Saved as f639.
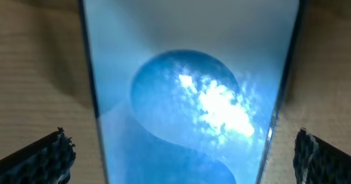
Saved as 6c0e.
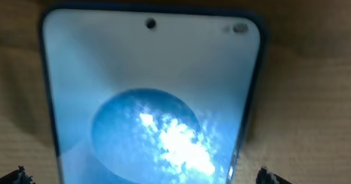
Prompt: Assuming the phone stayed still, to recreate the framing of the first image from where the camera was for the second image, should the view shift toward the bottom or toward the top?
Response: Toward the bottom.

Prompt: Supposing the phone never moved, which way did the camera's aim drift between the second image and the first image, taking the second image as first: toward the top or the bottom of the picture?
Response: The bottom.

